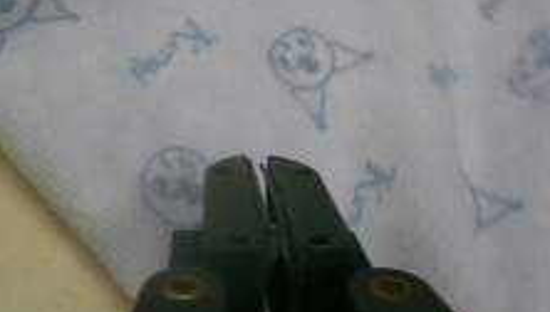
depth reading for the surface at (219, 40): 13.3 cm
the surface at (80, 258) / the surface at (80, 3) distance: 6.1 cm
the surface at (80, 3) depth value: 11.8 cm
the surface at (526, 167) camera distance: 15.6 cm
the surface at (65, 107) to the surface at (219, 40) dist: 4.7 cm
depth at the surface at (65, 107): 9.9 cm
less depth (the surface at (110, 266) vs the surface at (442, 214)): The surface at (110, 266)
